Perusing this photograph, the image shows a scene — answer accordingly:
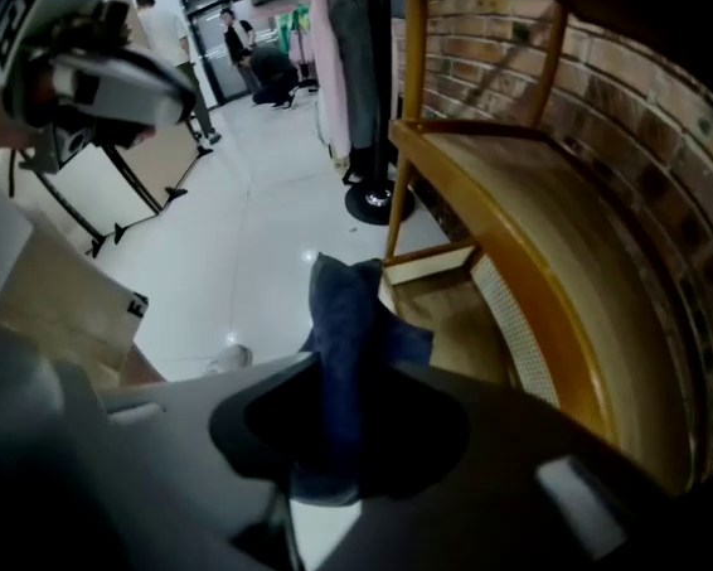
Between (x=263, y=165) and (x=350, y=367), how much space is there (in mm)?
1315

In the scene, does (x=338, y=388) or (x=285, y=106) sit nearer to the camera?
(x=338, y=388)

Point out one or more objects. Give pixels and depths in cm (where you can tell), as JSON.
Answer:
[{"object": "cardboard box", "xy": [63, 288]}, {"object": "dark blue cloth", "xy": [345, 325], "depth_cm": 11.2}]

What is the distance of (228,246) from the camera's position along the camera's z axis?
2.210 ft

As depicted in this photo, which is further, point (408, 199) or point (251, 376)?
point (408, 199)

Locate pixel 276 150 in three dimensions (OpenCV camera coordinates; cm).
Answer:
(-55.6, -94.9, 107.8)

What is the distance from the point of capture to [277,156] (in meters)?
1.02

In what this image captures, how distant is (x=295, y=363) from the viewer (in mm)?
96

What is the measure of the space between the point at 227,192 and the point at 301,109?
1721 millimetres

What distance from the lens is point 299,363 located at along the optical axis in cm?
9.7

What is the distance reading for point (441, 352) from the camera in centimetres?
44.8

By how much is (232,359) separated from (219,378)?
49.1 centimetres

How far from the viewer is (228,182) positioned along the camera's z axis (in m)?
0.92

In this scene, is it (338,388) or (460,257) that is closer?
(338,388)

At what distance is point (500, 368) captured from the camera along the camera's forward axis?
0.42 m

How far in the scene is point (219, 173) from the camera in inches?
39.14

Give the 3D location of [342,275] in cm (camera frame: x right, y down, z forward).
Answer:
(-1.0, -0.7, 12.6)

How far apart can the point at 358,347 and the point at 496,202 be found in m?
0.12
